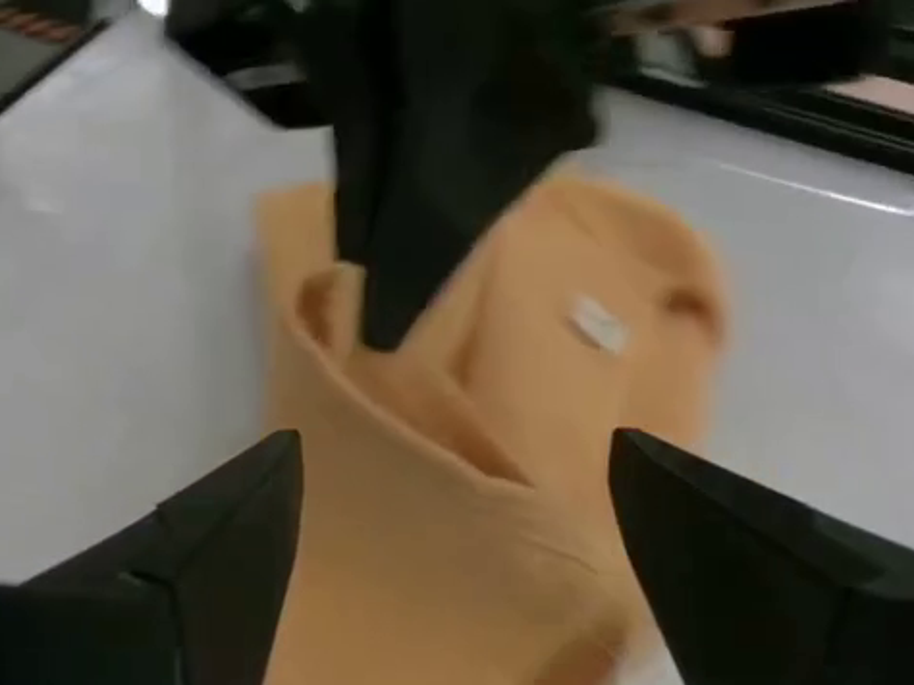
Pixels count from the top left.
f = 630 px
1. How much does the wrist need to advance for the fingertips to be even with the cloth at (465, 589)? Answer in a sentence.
To be level with the cloth at (465, 589), the gripper must still advance 8.4 centimetres.
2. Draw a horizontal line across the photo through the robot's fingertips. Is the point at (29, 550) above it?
No.
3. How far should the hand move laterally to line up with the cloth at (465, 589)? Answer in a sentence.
The lateral move that lines the hand up with the cloth at (465, 589) is 1.4 centimetres to the right.
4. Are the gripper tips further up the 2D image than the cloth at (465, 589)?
Yes.
